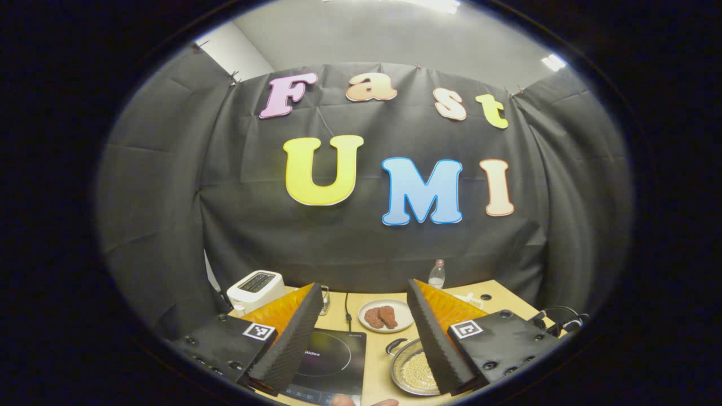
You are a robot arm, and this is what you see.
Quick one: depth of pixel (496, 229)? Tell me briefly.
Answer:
About 70cm.
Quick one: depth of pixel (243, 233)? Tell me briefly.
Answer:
About 73cm.
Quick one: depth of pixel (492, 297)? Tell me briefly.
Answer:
About 52cm.
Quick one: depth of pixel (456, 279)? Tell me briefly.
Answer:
About 71cm.
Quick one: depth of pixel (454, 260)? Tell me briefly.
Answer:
About 73cm.
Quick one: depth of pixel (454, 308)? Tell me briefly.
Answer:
About 8cm.
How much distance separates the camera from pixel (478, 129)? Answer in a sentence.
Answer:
I'd estimate 69cm.
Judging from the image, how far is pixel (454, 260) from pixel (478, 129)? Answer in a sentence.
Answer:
My estimate is 74cm.
